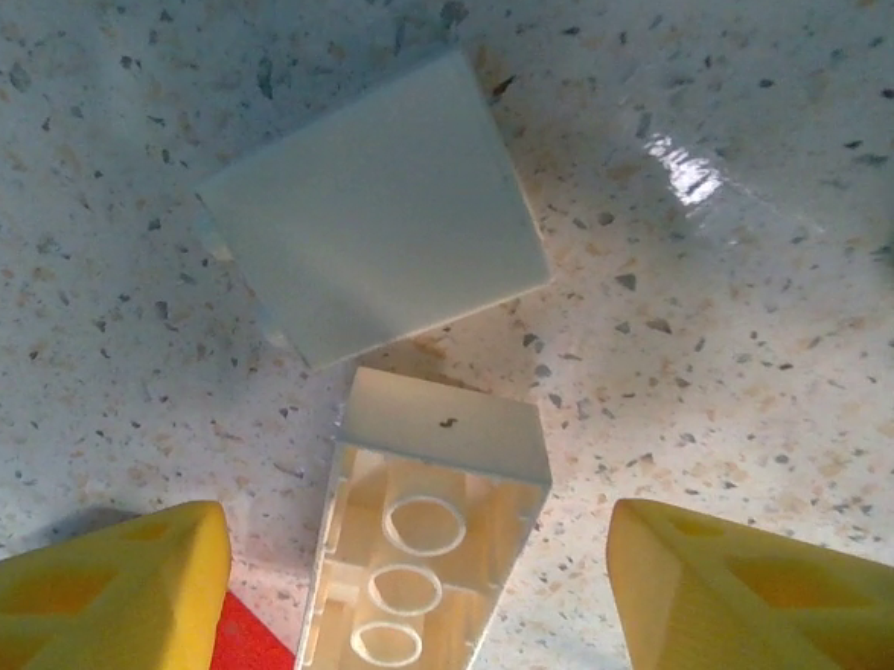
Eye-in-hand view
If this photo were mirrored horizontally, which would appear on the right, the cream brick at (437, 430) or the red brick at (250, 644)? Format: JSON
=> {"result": "the red brick"}
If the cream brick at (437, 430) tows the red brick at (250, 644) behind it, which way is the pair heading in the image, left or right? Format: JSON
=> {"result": "right"}
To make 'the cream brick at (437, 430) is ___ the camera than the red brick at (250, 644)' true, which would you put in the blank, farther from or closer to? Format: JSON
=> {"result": "closer to"}
